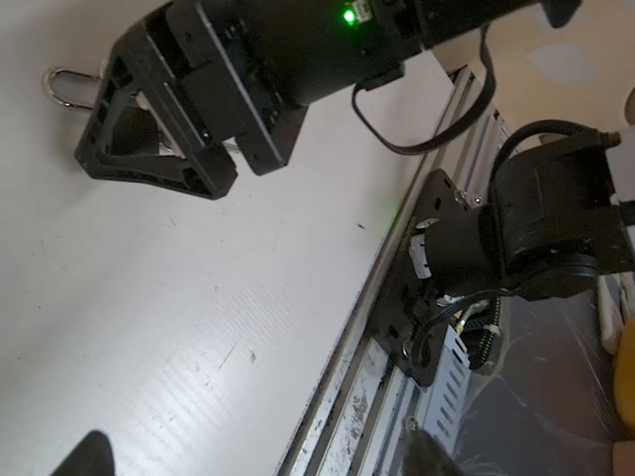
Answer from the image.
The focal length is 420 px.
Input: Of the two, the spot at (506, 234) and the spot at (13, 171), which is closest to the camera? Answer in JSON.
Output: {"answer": "spot at (13, 171)"}
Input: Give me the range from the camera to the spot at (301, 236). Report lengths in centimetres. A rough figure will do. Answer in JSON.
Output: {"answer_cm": 30}
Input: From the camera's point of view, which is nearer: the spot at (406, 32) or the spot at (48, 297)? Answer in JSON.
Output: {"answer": "spot at (406, 32)"}
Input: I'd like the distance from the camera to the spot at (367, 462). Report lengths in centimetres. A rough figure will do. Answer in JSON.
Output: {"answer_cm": 29}
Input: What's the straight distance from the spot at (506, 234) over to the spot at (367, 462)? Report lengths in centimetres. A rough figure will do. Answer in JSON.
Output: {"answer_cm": 17}
